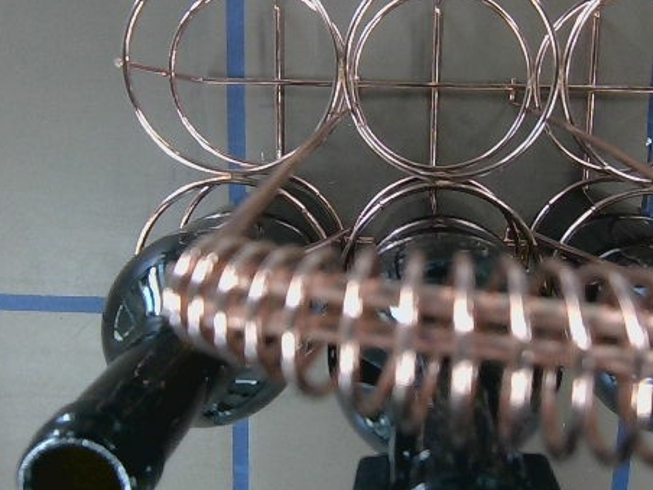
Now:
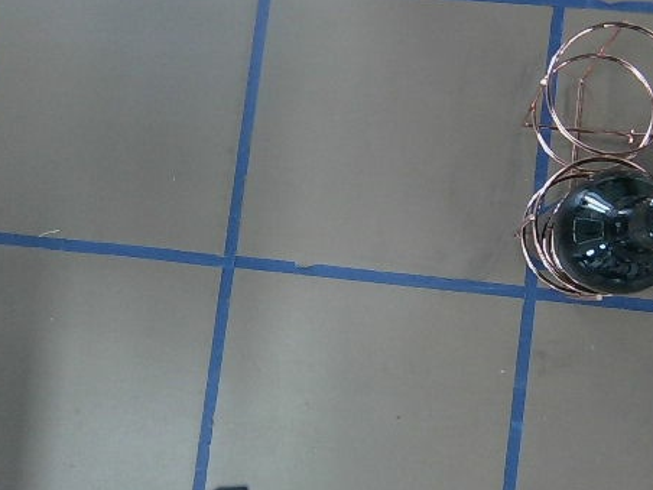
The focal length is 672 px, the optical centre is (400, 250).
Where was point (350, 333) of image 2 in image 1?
[15, 375]
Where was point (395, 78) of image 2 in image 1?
[13, 19]
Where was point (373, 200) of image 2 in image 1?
[13, 199]
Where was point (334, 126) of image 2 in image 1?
out of view
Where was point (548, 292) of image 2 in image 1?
hidden
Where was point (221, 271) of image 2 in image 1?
out of view
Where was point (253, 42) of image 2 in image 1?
out of view
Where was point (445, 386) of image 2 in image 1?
hidden
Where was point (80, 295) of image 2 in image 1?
out of view
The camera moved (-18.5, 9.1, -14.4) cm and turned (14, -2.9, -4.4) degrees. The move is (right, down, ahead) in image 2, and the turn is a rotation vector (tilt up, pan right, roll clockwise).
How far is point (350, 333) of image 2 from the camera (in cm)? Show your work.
Same point in image 1: (15, 375)
Lens distortion: small
With the camera's turn undone = (15, 375) rotated by (-14, 2.9, 4.4) degrees = (18, 519)
Parallax in x = 18 − 350 = -332 px
Pixels from centre = 18 − 400 = -382 px
Depth = (focal length × move right − pixels from centre × move ahead) / parallax = (672 × (-18.5) − (-382) × (-14.4)) / (-332) = (-12432 − 5500.8) / (-332) = -17932.8 / (-332) = 54.0 cm
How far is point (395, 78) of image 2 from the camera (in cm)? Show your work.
Same point in image 1: (13, 19)
Lens distortion: small
With the camera's turn undone = (13, 19) rotated by (-14, 2.9, 4.4) degrees = (88, 170)
Parallax in x = 88 − 395 = -307 px
Pixels from centre = 88 − 400 = -312 px
Depth = (focal length × move right − pixels from centre × move ahead) / parallax = (672 × (-18.5) − (-312) × (-14.4)) / (-307) = (-12432 − 4492.8) / (-307) = -16924.8 / (-307) = 55.1 cm
